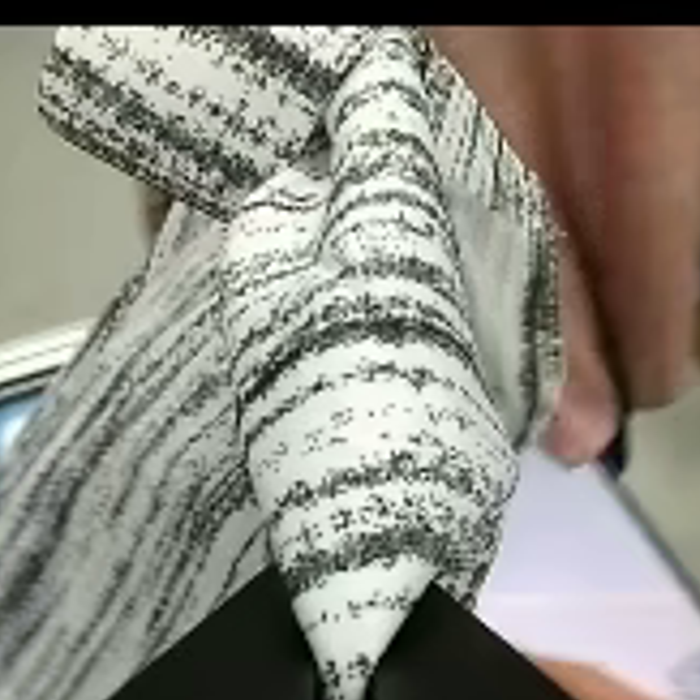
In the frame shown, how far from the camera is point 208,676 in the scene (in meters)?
0.099

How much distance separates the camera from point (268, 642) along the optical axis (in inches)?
4.27

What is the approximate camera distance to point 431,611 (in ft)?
0.378

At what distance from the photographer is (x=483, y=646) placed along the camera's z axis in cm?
10.6

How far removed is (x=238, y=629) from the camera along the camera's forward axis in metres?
0.110

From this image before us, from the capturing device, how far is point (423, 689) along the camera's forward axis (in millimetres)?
96

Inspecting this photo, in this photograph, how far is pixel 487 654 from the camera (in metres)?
0.104

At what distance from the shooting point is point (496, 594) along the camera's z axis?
0.786 metres

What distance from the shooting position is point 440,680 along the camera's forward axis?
0.321ft
